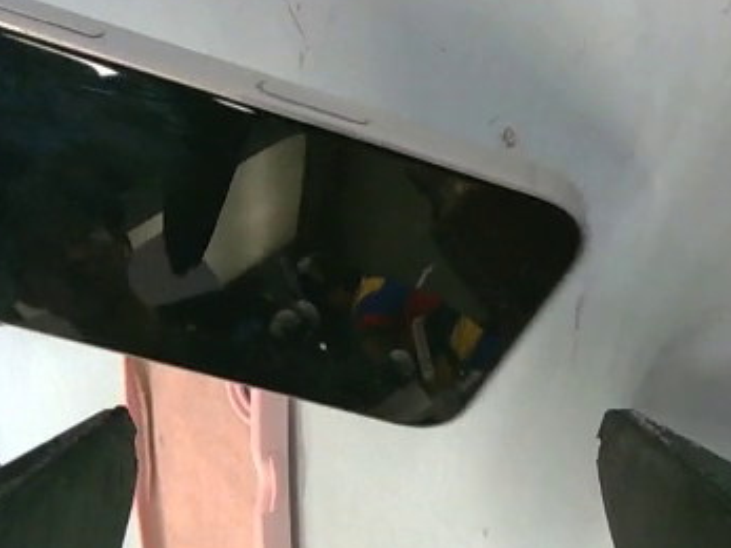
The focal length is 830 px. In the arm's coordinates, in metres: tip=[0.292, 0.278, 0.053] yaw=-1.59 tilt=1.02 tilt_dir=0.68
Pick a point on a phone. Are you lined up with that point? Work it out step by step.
Phone: at (146, 182)
Spot straight below the gripper: (473, 393)
Error right in the picture ≈ -0.025 m
Error up in the picture ≈ 0.044 m
Picture right, in the arm's axes = (cos(yaw), sin(yaw)) = (cos(-1.59), sin(-1.59)) = (-0.019, -1.000)
Picture up, in the arm's axes = (-sin(yaw), cos(yaw)) = (1.000, -0.019)
Move = error right × picture right + error up × picture up = -0.025 × (-0.019, -1.000) + 0.044 × (1.000, -0.019) = (0.044, 0.024) m
Goal = tip + move = (0.292, 0.278) + (0.044, 0.024) = (0.336, 0.302) m
Length of the move = √(0.044² + 0.024²) = 0.050 m
Lined up (within 0.02 m)? 0.050 ≥ 0.02, so no
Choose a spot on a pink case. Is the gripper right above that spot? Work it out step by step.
Pink case: at (211, 441)
Spot straight below the gripper: (473, 393)
Error right in the picture ≈ -0.109 m
Error up in the picture ≈ -0.036 m
Picture right, in the arm's axes = (cos(yaw), sin(yaw)) = (cos(-1.59), sin(-1.59)) = (-0.019, -1.000)
Picture up, in the arm's axes = (-sin(yaw), cos(yaw)) = (1.000, -0.019)
Move = error right × picture right + error up × picture up = -0.109 × (-0.019, -1.000) + (-0.036) × (1.000, -0.019) = (-0.034, 0.110) m
Goal = tip + move = (0.292, 0.278) + (-0.034, 0.110) = (0.258, 0.388) m
Length of the move = √((-0.034)² + 0.110²) = 0.115 m
Lined up (within 0.02 m)? 0.115 ≥ 0.02, so no
